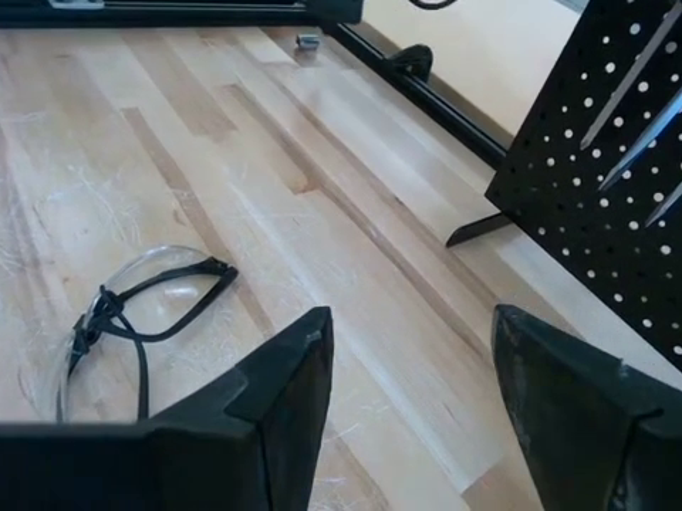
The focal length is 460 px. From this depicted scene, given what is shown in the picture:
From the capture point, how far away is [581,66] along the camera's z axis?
311 mm

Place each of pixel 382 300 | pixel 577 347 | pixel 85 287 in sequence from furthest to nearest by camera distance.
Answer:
1. pixel 382 300
2. pixel 85 287
3. pixel 577 347

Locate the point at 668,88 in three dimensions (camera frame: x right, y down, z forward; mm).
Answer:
(201, -102, 267)

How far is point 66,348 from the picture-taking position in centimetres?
25.8

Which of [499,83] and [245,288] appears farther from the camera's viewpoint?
[499,83]

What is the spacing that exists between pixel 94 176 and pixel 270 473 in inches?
13.88

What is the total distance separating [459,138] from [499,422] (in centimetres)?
33.7

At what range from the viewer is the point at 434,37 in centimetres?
74.2

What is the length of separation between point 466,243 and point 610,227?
0.112 metres

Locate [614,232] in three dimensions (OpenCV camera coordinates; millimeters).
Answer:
(200, -17, 322)

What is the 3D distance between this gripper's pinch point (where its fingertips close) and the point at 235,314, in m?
0.205

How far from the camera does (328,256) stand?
347mm

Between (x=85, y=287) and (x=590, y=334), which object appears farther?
(x=590, y=334)

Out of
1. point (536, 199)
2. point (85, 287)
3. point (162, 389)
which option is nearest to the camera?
point (162, 389)

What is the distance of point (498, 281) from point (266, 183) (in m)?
0.208

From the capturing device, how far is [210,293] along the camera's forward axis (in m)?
0.295

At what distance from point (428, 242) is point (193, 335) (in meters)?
0.199

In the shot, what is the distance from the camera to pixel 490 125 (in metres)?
0.563

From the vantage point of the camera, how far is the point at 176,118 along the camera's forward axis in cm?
42.9

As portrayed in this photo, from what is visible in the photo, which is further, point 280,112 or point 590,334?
point 280,112

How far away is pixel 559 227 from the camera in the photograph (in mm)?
361

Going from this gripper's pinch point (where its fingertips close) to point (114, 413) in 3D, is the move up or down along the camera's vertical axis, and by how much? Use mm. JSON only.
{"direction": "down", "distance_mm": 62}

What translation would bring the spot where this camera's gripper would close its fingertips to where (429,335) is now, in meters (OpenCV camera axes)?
(0.044, 0.037, 0.205)

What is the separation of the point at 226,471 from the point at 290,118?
1.491ft

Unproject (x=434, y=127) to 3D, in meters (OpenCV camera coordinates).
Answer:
(0.108, -0.149, 0.527)

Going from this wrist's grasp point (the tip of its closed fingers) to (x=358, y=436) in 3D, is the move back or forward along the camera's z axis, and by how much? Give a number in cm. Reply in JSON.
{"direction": "forward", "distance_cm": 14.6}

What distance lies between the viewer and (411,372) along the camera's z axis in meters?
0.290
